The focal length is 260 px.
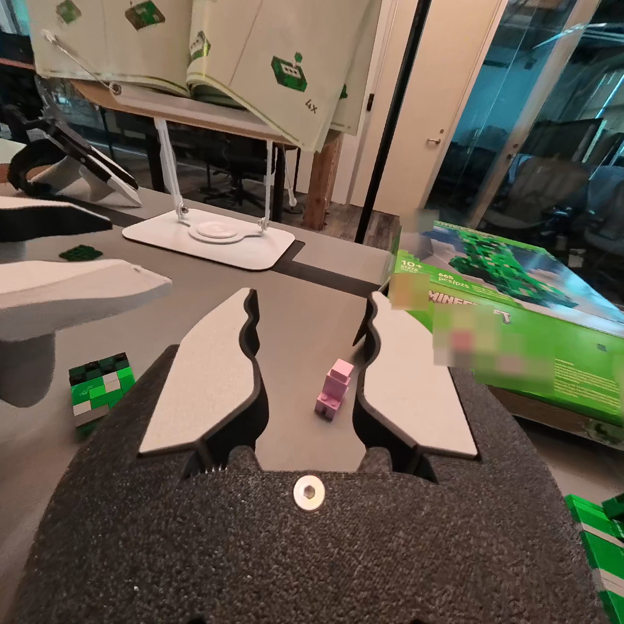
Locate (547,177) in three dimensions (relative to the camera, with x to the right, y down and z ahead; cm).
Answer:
(224.1, -128.2, 249.2)

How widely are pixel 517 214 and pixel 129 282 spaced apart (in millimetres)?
3229

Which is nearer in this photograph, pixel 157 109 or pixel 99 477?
pixel 99 477

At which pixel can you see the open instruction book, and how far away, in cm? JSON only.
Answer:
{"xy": [253, 50], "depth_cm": 25.9}

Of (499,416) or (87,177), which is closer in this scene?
(499,416)

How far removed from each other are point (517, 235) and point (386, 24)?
7.986 feet

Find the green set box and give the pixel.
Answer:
(506, 320)

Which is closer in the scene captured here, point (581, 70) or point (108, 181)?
point (108, 181)

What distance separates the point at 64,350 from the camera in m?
0.204

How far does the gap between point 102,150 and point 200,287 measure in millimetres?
4599

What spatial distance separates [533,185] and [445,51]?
158.1cm

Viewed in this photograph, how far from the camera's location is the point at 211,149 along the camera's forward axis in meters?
1.607

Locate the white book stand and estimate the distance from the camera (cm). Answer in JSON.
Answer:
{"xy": [209, 236], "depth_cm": 39.4}

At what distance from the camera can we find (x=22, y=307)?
0.078 meters

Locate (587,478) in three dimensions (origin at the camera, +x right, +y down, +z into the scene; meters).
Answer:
(0.198, 0.120, 0.188)

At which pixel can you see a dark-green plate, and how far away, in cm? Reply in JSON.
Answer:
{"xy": [80, 252], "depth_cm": 31.2}

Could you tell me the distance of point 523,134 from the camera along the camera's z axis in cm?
279.7

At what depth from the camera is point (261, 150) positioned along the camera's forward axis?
1.645m

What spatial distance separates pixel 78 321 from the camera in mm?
92

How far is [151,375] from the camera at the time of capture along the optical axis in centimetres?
7.8

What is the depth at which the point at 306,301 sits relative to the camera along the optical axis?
315 millimetres
